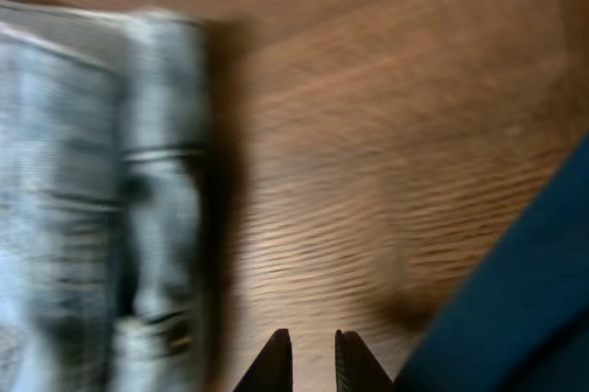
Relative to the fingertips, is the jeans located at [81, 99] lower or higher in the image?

Higher

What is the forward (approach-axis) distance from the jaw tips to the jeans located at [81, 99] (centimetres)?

About 2.9 centimetres

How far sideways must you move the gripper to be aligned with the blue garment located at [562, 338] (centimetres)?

Right: 5.5 centimetres

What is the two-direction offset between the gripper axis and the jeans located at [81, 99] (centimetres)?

Left: 6.3 centimetres / up: 5.6 centimetres

